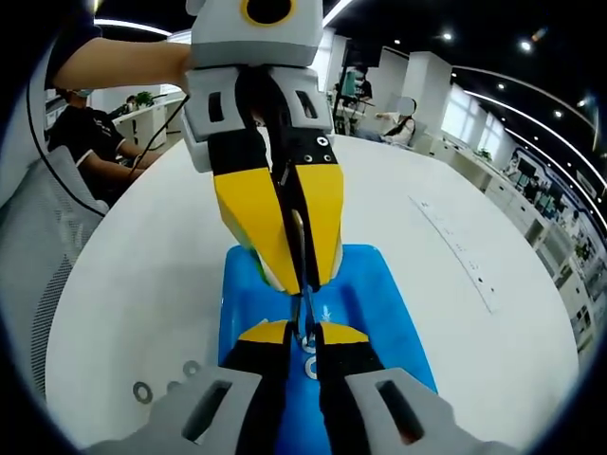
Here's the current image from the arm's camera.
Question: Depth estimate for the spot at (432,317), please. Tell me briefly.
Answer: Along the camera's viewing axis, the spot at (432,317) is 17.2cm out.

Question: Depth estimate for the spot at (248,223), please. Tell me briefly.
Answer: Along the camera's viewing axis, the spot at (248,223) is 6.5cm out.

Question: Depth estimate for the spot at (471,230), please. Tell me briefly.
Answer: Along the camera's viewing axis, the spot at (471,230) is 33.5cm out.

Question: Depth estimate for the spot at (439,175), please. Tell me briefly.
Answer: Along the camera's viewing axis, the spot at (439,175) is 59.7cm out.

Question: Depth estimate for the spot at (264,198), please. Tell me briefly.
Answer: Along the camera's viewing axis, the spot at (264,198) is 6.8cm out.

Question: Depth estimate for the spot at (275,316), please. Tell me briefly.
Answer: Along the camera's viewing axis, the spot at (275,316) is 15.7cm out.

